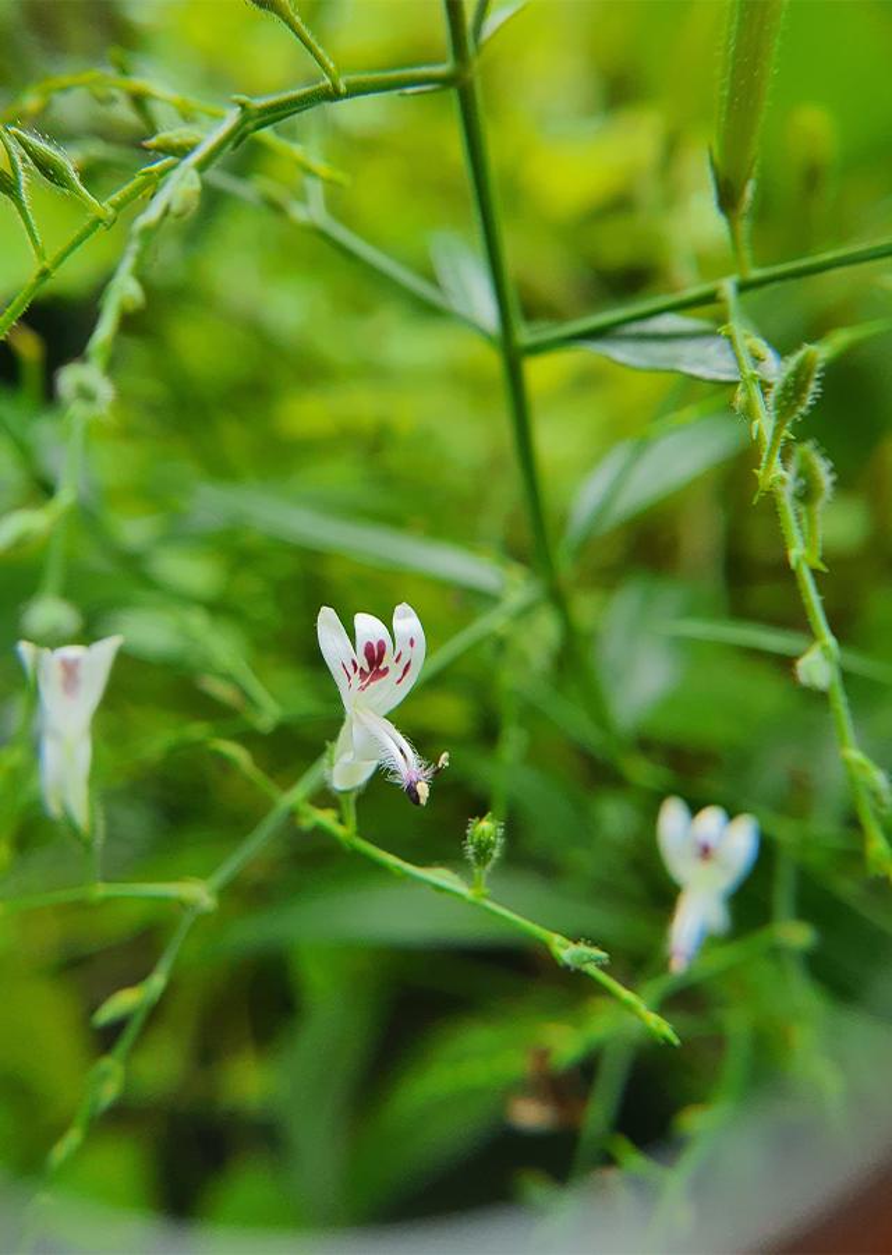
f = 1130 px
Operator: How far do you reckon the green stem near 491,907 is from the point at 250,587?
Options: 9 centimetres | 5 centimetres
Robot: 9 centimetres
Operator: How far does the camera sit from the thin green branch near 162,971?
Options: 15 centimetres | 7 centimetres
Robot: 7 centimetres
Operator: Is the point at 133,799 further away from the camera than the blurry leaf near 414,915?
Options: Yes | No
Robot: Yes
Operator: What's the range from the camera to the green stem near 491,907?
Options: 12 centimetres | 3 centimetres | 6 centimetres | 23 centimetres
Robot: 6 centimetres
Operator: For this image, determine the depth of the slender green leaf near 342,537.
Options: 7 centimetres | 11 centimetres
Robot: 11 centimetres
